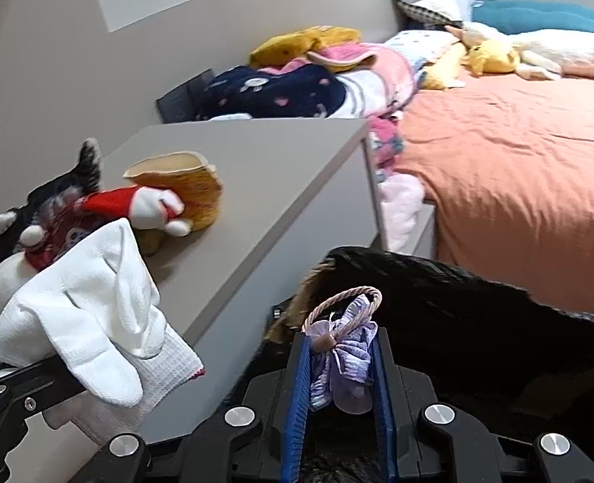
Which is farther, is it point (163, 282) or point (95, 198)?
point (163, 282)

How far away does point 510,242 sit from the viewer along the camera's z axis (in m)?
0.72

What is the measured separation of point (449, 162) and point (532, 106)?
0.44 meters

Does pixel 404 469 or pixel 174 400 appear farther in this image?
pixel 174 400

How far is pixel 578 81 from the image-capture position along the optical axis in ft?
3.32

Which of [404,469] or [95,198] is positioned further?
[95,198]

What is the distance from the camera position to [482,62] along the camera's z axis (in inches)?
46.25

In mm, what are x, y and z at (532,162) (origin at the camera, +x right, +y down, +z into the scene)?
(549, -192, 759)

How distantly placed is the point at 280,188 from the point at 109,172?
0.37 m

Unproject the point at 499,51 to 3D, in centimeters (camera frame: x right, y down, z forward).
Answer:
(73.0, -71.7, 114.0)

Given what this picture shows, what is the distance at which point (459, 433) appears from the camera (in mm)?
65

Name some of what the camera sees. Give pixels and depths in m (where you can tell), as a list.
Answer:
- long goose plush [576, 58]: 1.014 m
- black-lined bin [526, 328]: 0.282 m
- small lilac fabric pouch [344, 359]

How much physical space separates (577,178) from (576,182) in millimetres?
19

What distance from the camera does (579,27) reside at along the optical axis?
3.688 feet

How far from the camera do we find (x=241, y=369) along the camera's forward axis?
1.082ft

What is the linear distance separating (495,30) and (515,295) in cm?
148.5

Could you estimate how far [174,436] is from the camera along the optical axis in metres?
0.26

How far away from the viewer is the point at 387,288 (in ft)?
1.15
